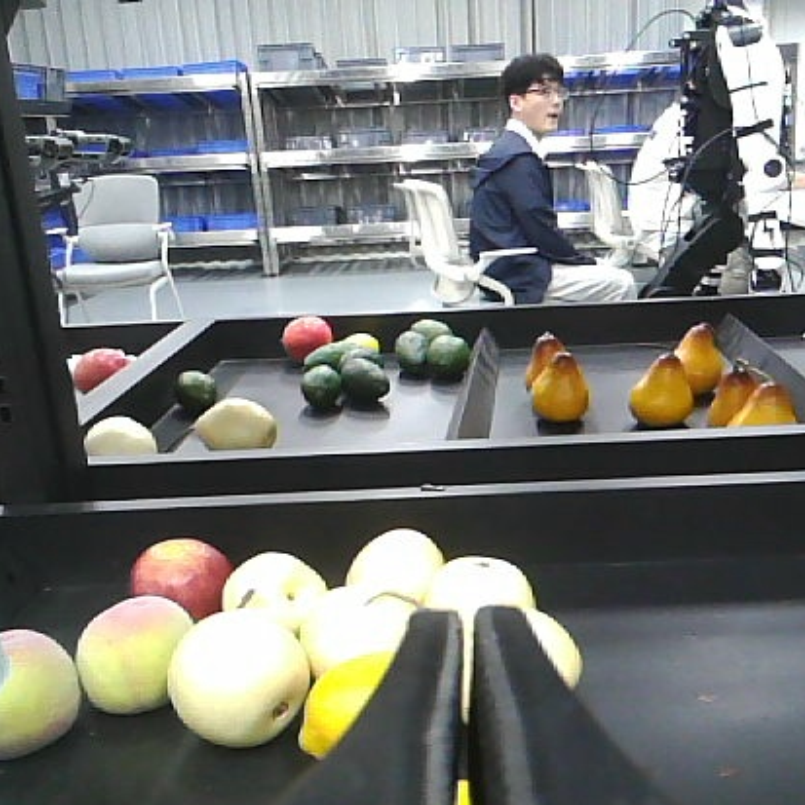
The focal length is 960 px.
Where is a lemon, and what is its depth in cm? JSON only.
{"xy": [344, 690], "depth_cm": 56.8}
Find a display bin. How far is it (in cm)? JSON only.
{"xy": [804, 653], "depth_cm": 68.4}
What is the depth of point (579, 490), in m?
0.819
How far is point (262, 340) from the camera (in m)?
1.609
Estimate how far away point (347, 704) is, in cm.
56.1
